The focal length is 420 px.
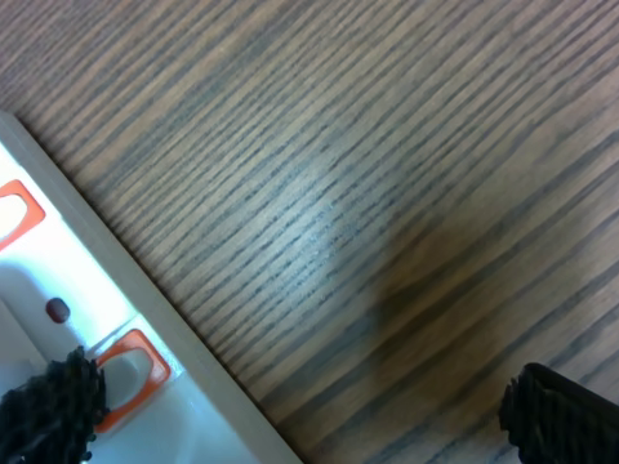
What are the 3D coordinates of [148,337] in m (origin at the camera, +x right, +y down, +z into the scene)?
(-0.040, 0.026, 0.105)

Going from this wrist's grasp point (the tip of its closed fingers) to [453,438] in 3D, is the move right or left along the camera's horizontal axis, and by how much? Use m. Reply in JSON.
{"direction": "right", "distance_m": 0.037}

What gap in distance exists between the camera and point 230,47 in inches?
4.90

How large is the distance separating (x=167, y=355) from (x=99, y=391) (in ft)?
0.05

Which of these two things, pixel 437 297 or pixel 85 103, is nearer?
pixel 437 297

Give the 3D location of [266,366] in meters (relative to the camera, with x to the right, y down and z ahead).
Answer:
(-0.012, 0.038, 0.117)

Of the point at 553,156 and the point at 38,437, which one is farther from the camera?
the point at 553,156

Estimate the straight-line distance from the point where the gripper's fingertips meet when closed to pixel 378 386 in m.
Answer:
0.03

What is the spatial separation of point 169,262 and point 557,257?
0.350ft

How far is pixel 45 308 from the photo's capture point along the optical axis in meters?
0.10

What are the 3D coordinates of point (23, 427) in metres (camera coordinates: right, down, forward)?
(-0.047, 0.032, 0.069)

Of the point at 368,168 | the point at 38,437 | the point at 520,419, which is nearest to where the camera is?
the point at 38,437

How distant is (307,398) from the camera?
11.5 cm

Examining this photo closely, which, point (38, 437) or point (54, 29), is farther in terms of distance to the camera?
point (54, 29)

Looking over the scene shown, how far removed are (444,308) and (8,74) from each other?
15.5 cm

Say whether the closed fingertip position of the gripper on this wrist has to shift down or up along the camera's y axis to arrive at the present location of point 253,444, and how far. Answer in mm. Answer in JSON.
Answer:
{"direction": "down", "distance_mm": 18}

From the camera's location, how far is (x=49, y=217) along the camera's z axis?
0.364 ft

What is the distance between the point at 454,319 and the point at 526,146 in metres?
0.05

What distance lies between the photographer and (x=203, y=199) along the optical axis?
12.3cm

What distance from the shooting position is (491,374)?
10.8 centimetres

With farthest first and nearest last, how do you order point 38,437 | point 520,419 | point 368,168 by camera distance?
point 368,168
point 520,419
point 38,437

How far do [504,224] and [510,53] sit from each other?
0.05m

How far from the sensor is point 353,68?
118 mm

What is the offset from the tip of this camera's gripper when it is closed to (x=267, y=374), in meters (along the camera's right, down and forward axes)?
(-0.013, 0.005, 0.022)

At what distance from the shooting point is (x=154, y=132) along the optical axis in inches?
5.00

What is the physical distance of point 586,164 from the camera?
0.11 m

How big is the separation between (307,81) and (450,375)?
0.09m
